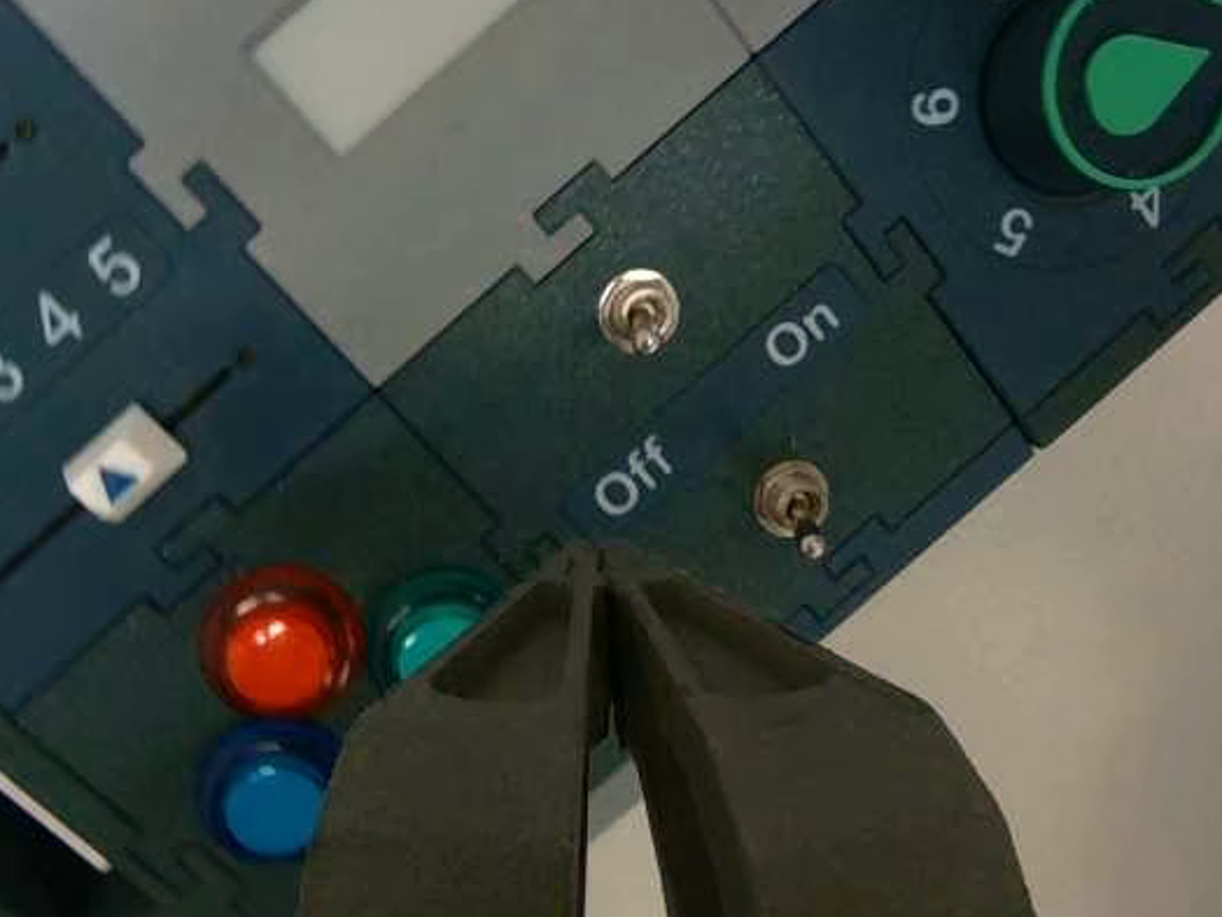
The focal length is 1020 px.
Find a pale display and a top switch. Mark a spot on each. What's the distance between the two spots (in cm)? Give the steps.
Pale display: at (395, 15), depth ≈ 18.7 cm
Top switch: at (626, 313), depth ≈ 20.2 cm
Gap in the image plane ≈ 7.0 cm
Depth gap = 20.2 − 18.7 = 1.5 cm
Distance = √(gap in the image plane² + depth gap²) = √(7.0² + 1.5²) = 7.2 cm
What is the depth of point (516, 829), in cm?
7.1
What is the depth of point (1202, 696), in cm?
34.0
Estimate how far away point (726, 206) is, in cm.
20.4
